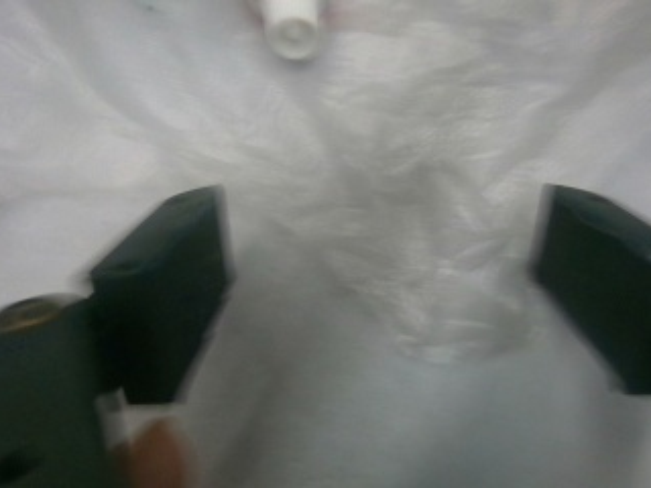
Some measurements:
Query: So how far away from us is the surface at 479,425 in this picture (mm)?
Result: Roughly 88 mm.
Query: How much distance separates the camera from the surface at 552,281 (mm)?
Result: About 85 mm from the camera.
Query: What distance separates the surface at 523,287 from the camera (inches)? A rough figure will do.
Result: The surface at 523,287 sits about 4 in away.
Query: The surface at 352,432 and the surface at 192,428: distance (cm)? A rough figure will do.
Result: I'd say 3 cm.
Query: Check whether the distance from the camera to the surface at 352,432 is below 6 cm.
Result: No.
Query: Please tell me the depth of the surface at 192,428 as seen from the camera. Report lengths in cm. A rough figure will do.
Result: Roughly 9 cm from the viewpoint.
